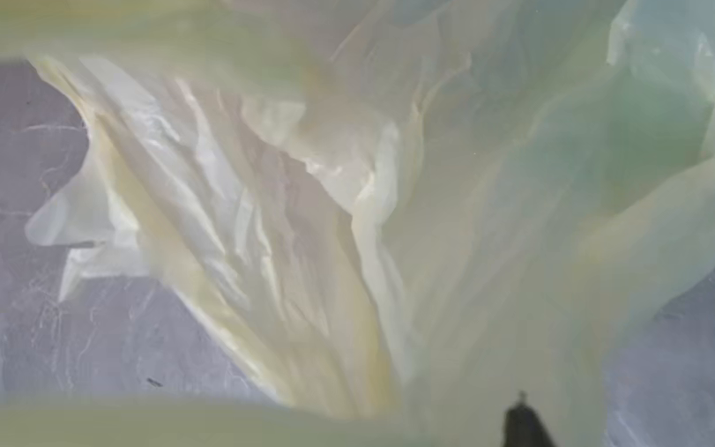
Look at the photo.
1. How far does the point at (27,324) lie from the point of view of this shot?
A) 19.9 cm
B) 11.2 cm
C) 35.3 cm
C) 35.3 cm
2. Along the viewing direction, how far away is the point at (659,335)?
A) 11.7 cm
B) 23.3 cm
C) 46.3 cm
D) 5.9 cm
B) 23.3 cm
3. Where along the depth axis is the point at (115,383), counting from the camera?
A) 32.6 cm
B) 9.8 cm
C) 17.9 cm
A) 32.6 cm
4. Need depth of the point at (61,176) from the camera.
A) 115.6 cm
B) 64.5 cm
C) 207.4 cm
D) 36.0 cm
D) 36.0 cm
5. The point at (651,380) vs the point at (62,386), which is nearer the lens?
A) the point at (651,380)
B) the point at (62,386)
A) the point at (651,380)
